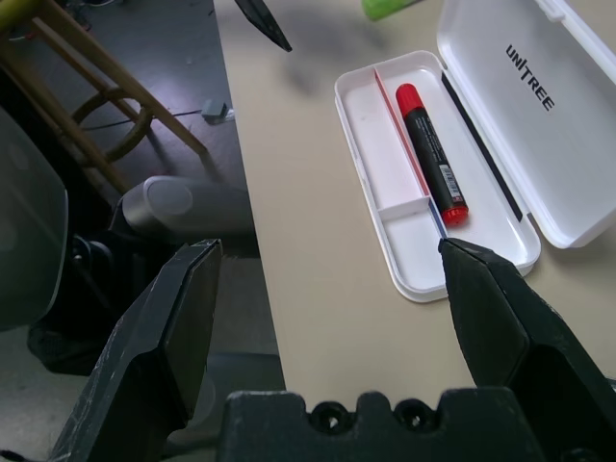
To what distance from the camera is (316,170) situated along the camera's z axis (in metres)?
0.300

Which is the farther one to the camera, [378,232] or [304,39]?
[304,39]

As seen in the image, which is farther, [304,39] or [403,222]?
[304,39]

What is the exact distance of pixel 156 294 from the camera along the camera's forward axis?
9.0 cm

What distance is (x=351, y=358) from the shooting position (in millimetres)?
229

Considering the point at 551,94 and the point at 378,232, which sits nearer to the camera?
the point at 551,94

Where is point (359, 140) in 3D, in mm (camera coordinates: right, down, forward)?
(45, -71, 300)

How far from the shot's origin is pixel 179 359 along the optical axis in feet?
0.277

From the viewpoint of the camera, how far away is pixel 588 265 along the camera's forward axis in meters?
0.219

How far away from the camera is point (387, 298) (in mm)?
240

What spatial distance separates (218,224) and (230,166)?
33.18 inches

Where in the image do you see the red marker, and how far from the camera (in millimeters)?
(434, 153), 267 millimeters

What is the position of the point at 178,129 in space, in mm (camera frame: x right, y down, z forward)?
(-403, -329, 1233)

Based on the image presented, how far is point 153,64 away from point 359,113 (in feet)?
5.350

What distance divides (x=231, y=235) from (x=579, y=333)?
405mm

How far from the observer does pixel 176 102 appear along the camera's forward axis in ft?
4.866

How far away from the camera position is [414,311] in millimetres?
233

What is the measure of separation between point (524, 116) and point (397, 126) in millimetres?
91
